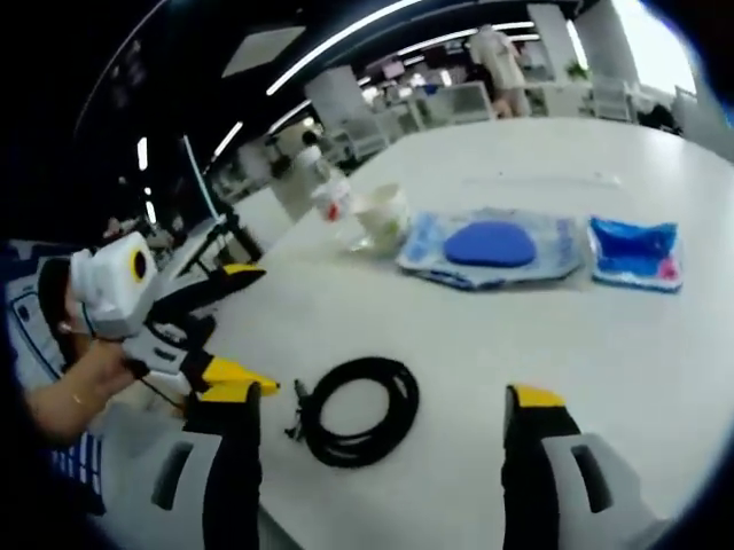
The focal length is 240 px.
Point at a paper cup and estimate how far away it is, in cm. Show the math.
Position in the image: (381, 211)
Edge pixels: (364, 227), (407, 208)
Apparent span = √((407 − 364)² + (227 − 208)²) = 47 px
True span ≈ 6.1 cm
Depth = focal length × true span ÷ apparent span = 240 × 6.1 ÷ 47 = 31.1 cm
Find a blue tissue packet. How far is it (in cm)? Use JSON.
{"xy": [554, 235], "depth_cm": 22.0}
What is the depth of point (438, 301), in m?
0.247
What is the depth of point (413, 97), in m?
2.754
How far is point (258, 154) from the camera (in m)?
4.626
